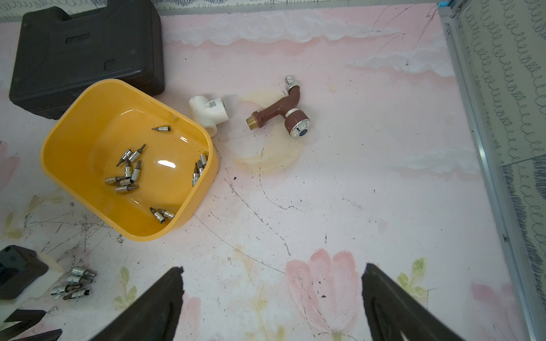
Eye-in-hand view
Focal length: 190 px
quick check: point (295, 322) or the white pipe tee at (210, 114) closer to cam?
point (295, 322)

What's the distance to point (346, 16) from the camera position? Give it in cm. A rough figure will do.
39 cm

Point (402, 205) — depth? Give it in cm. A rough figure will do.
29 cm

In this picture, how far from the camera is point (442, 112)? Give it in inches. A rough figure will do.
13 in

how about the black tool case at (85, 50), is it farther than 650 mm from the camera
no

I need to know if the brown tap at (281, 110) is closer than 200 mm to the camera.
no

